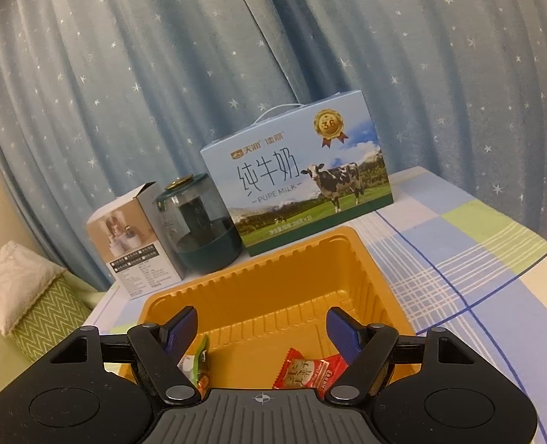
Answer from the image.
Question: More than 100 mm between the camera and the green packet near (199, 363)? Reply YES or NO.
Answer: YES

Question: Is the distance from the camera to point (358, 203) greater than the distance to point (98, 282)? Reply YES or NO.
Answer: NO

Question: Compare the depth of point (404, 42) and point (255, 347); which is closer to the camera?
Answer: point (255, 347)

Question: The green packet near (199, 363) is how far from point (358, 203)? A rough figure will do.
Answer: around 354 mm

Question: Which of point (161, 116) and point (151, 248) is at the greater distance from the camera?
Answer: point (161, 116)

